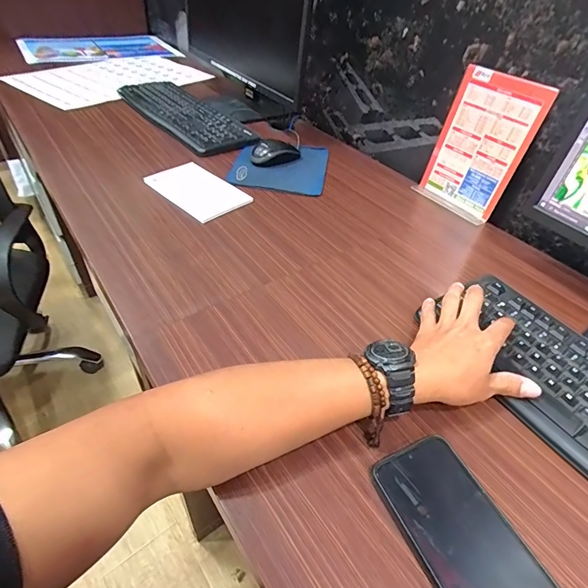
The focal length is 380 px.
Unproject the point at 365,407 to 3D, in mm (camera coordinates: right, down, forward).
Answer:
(60, 96, 320)

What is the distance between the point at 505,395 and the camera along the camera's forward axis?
377 millimetres

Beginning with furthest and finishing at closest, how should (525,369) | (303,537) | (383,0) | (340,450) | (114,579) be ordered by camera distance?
(114,579)
(383,0)
(525,369)
(340,450)
(303,537)

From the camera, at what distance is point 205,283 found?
1.601ft

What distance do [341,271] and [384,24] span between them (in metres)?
0.529

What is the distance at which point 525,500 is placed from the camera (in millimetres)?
329

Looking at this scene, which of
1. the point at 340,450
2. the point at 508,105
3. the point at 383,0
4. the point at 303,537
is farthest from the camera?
the point at 383,0

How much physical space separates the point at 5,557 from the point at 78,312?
1349 millimetres

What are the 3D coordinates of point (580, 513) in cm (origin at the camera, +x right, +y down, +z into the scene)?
(24.5, 18.7, 32.3)

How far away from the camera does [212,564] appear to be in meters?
0.894

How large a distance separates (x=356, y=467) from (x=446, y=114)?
629 millimetres

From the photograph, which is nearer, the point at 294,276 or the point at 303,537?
the point at 303,537

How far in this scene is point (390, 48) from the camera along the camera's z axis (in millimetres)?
731

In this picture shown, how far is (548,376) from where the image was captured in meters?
0.400

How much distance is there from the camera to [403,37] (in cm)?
70.0

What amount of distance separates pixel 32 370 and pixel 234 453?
126.3cm

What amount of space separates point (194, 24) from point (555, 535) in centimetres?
136.8

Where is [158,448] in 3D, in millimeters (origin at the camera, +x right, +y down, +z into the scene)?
(-97, 110, 271)

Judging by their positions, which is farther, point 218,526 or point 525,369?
point 218,526

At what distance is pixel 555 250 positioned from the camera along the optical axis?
62.0 cm

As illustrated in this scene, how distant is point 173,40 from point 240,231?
1.325 meters

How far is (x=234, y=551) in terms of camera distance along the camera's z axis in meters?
0.908

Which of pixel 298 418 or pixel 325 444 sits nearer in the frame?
pixel 298 418
